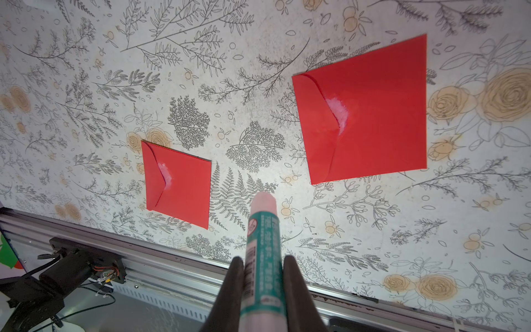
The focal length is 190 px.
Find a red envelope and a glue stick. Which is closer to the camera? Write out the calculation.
Red envelope: at (360, 97), depth: about 16.4 cm
Glue stick: at (262, 314), depth: about 6.3 cm
Compare the depths: 6.3 < 16.4
Answer: glue stick
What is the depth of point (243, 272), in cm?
8.2
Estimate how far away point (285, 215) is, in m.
0.228
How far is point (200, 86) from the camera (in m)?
0.198
